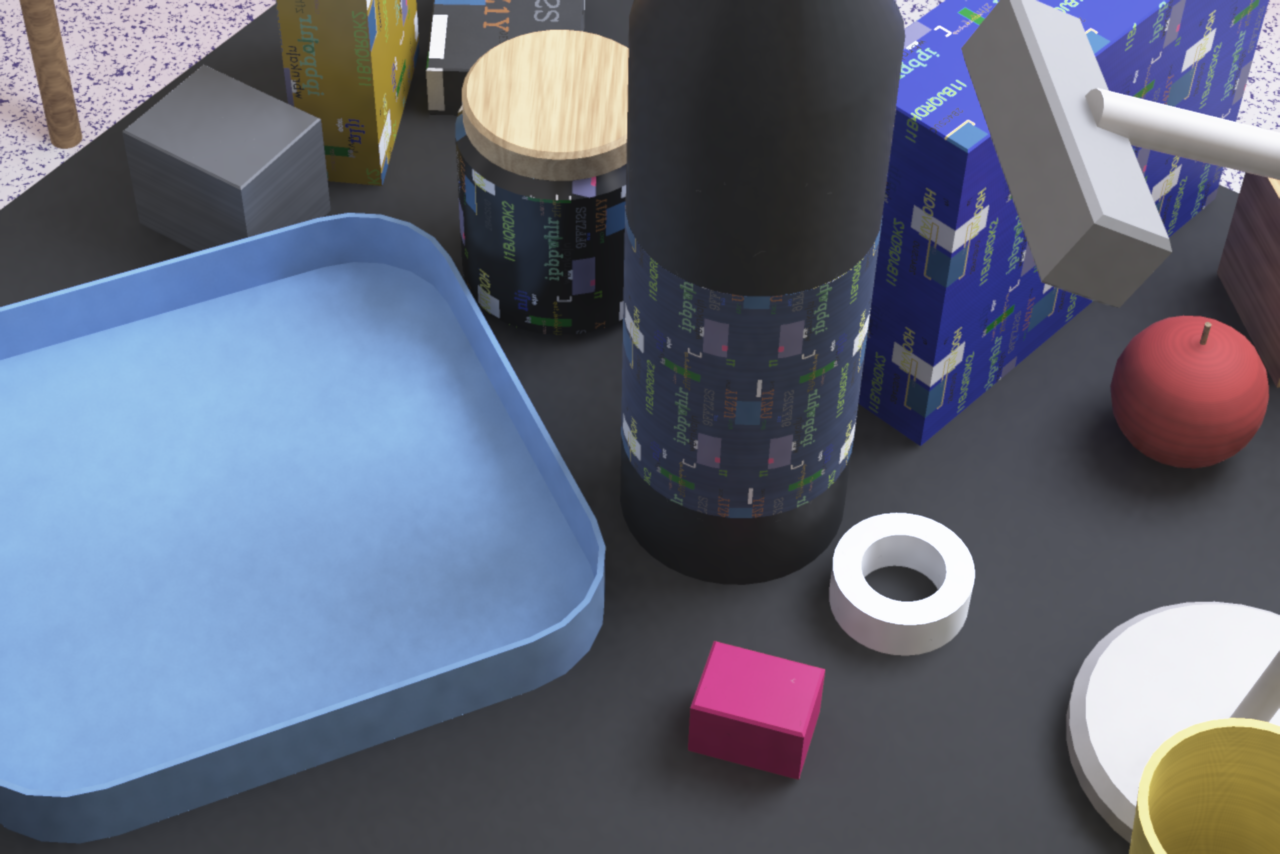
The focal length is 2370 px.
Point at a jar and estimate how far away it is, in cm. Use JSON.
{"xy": [545, 181], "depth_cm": 91.7}
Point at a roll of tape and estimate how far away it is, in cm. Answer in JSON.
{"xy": [890, 616], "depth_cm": 86.4}
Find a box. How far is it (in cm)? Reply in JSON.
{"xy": [225, 163], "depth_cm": 96.8}
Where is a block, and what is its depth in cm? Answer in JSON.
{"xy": [755, 710], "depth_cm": 82.4}
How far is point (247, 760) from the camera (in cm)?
81.9
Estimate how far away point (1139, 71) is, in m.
0.901
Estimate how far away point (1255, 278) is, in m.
0.975
